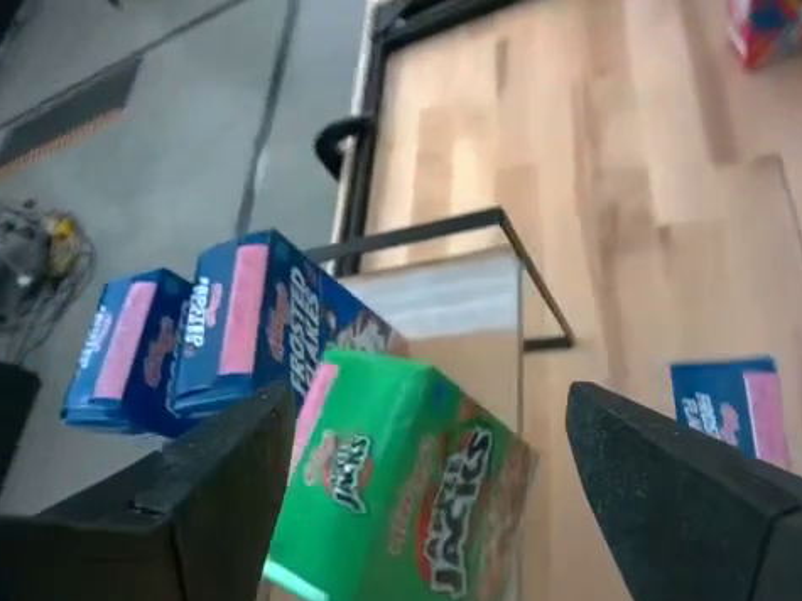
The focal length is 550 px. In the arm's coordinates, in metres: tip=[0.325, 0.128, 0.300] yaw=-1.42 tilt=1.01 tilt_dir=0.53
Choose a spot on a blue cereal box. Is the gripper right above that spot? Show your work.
Blue cereal box: pixel (270, 311)
Spot straight below the gripper: (649, 566)
Offset right in the picture: about -0.085 m
Offset up in the picture: about 0.068 m
Picture right, in the arm's axes = (cos(yaw), sin(yaw)) = (cos(-1.42), sin(-1.42)) = (0.150, -0.989)
Picture up, in the arm's axes = (-sin(yaw), cos(yaw)) = (0.989, 0.150)
Move = offset right * picture right + offset up * picture up = -0.085 * (0.150, -0.989) + 0.068 * (0.989, 0.150) = (0.055, 0.094) m
Target = tip + move = (0.325, 0.128) + (0.055, 0.094) = (0.380, 0.222) m
Distance to move = sqrt(0.055^2 + 0.094^2) = 0.109 m
Lined up (within 0.02 m)? 0.109 >= 0.02, so no
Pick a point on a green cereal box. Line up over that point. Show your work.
Green cereal box: pixel (395, 537)
Spot straight below the gripper: (649, 566)
Offset right in the picture: about -0.041 m
Offset up in the picture: about -0.014 m (measured in the arm's xy plane; from this camera angle, the point appears above the landing spot)
Picture right, in the arm's axes = (cos(yaw), sin(yaw)) = (cos(-1.42), sin(-1.42)) = (0.150, -0.989)
Picture up, in the arm's axes = (-sin(yaw), cos(yaw)) = (0.989, 0.150)
Move = offset right * picture right + offset up * picture up = -0.041 * (0.150, -0.989) + (-0.014) * (0.989, 0.150) = (-0.020, 0.038) m
Target = tip + move = (0.325, 0.128) + (-0.020, 0.038) = (0.305, 0.166) m
Distance to move = sqrt((-0.020)^2 + 0.038^2) = 0.043 m
Lined up before moving (within 0.02 m)? 0.043 >= 0.02, so no
